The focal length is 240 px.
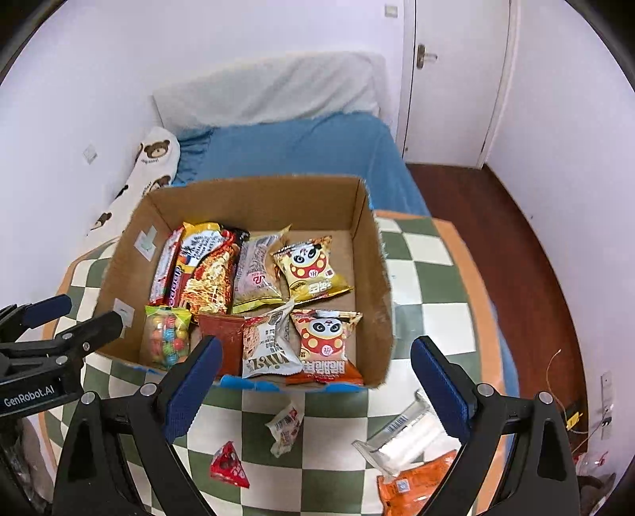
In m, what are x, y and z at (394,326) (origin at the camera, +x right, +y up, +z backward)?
(0.071, -0.055, -0.216)

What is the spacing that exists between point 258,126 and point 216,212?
134.7 centimetres

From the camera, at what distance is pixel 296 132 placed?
132.2 centimetres

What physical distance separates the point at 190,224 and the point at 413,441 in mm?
488

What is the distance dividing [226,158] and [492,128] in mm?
2286

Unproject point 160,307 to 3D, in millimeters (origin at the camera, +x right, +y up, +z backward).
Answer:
(-225, -58, -300)

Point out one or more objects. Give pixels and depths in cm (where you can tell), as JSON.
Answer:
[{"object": "white door", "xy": [456, 79], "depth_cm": 127.9}, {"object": "clear white pack", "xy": [408, 432]}, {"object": "orange pack", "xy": [417, 482]}, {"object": "cardboard box", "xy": [254, 198], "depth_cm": 36.3}, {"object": "green-and-white checkered cushion", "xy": [429, 286], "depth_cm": 36.3}, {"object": "red triangular pack", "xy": [230, 466]}]

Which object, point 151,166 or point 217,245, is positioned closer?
point 217,245

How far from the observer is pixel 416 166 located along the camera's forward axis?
1926mm

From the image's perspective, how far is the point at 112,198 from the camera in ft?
3.315

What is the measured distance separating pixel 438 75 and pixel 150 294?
83.87 inches

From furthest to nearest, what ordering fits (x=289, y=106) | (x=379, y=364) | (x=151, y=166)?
(x=289, y=106), (x=151, y=166), (x=379, y=364)

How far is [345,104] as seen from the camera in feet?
4.691

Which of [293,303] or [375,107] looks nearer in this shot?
[293,303]

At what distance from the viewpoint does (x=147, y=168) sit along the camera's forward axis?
1106mm

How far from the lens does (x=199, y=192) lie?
349 mm

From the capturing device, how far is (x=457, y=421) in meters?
0.066

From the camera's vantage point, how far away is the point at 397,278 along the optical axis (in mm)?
372
